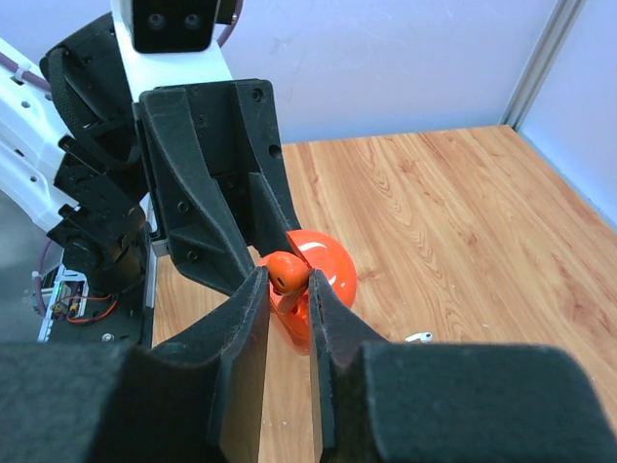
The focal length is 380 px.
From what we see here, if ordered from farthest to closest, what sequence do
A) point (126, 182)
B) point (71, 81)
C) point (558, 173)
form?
1. point (558, 173)
2. point (126, 182)
3. point (71, 81)

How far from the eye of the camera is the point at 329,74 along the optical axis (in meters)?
0.68

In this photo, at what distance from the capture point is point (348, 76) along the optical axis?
2.252 ft

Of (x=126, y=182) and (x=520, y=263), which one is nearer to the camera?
(x=126, y=182)

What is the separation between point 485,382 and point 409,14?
72.2 centimetres

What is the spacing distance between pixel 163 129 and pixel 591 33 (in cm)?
77.3

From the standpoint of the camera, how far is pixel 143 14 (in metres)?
0.18

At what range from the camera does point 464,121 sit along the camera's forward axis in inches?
32.08

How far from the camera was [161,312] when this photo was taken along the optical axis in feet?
1.56

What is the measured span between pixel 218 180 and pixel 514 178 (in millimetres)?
636

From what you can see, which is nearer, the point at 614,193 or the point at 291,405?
the point at 291,405

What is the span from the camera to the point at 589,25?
2.110 feet

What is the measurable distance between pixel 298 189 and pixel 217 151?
427 millimetres

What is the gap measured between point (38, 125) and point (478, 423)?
0.35 metres

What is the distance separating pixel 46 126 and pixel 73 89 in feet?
0.20

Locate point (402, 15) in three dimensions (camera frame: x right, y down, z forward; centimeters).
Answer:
(15.7, -36.2, 62.7)

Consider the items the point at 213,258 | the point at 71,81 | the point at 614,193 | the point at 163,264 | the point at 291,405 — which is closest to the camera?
the point at 213,258

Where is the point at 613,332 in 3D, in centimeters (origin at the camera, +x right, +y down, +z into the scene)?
(39.1, 13.0, 48.4)

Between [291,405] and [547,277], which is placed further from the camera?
[547,277]

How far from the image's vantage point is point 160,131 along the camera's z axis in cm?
18.2

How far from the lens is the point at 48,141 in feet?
0.95

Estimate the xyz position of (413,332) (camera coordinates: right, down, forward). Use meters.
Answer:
(0.131, 0.126, 0.471)

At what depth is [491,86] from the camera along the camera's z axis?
2.509ft
